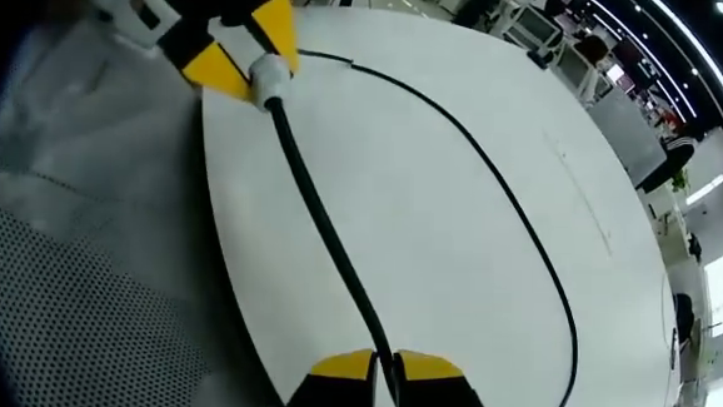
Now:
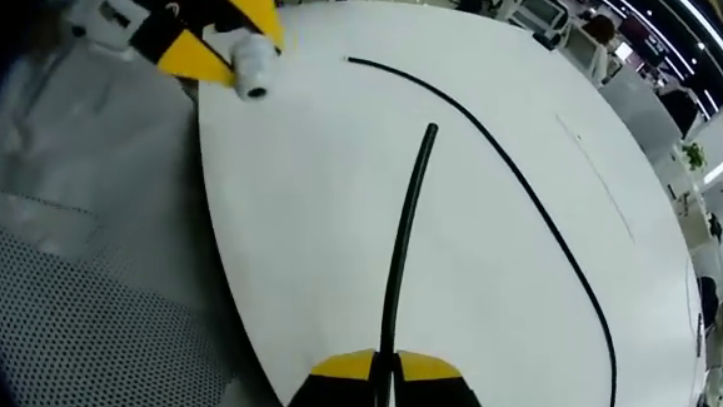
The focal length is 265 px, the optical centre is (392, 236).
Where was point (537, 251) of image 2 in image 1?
[519, 260]
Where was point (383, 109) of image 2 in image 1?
[382, 118]
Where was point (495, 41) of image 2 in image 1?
[491, 58]
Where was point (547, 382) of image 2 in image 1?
[526, 383]
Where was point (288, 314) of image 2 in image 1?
[286, 309]
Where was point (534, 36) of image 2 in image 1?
[528, 55]
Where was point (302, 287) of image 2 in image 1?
[300, 283]
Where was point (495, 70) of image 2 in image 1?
[489, 87]
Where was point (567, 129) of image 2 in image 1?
[553, 147]
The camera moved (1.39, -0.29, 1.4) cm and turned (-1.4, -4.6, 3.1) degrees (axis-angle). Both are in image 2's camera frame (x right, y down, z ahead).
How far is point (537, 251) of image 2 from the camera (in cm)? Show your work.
In image 1: (519, 260)
Lens distortion: too large to triangulate
Depth by eye: about 25.8 cm
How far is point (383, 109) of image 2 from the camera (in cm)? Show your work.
In image 1: (382, 118)
Lens distortion: too large to triangulate
Depth by eye: about 27.9 cm
